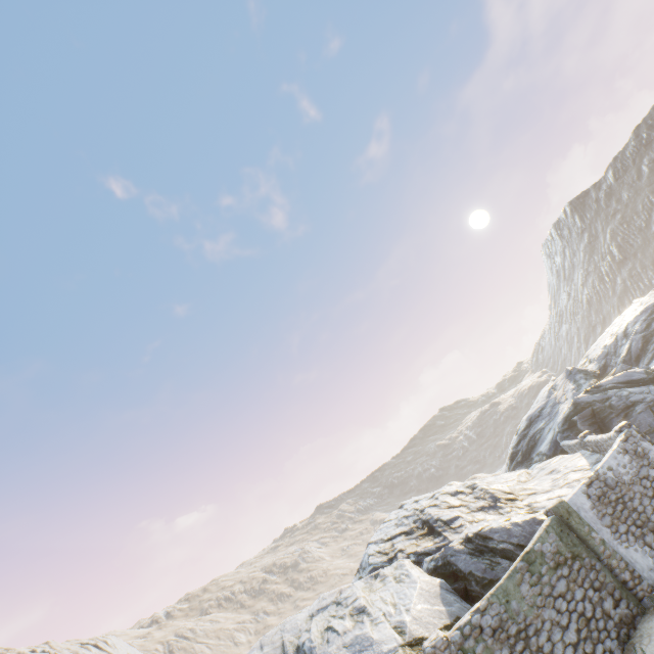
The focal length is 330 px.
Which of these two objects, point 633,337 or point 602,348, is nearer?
point 633,337

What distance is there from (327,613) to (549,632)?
8.28 meters

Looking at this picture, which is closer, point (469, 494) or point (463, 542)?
point (463, 542)

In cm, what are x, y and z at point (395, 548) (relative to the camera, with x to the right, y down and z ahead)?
(384, 1230, 1819)

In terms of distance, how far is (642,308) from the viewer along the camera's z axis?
3152cm

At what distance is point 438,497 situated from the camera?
22125 millimetres

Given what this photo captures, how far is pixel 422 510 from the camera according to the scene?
835 inches

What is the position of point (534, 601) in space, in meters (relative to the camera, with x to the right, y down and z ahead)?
(6.20, 8.17, 9.74)

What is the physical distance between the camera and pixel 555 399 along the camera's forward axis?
30203mm

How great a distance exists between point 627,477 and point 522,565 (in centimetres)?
618

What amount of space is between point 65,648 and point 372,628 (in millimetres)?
67252

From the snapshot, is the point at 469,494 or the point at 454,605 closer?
the point at 454,605

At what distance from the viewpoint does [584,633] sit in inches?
368

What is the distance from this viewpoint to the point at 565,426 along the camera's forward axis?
2478 centimetres

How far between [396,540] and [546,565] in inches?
430

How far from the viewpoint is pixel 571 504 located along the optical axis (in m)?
11.7

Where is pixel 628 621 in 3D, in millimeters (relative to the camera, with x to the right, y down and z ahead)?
(8910, 8699, 9648)

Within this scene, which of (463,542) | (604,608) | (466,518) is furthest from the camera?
(466,518)

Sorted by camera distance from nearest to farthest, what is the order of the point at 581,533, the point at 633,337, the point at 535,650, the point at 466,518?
the point at 535,650 < the point at 581,533 < the point at 466,518 < the point at 633,337

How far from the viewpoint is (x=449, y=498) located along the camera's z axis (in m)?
21.3

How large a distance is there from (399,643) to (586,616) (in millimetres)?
5551

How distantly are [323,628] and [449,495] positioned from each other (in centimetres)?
1243

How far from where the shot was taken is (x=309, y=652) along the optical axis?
1136cm
